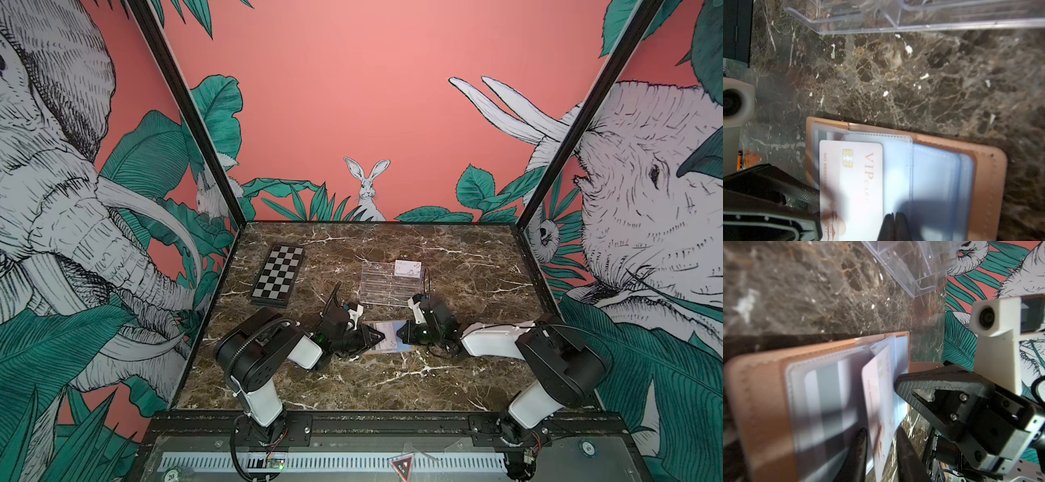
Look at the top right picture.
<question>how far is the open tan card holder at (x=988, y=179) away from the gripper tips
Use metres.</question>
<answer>The fingertips are 0.056 m from the open tan card holder at (x=988, y=179).</answer>
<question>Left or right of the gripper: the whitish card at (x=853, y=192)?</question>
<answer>I'd say left.</answer>
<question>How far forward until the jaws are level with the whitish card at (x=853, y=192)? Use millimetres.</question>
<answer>Approximately 22 mm.</answer>
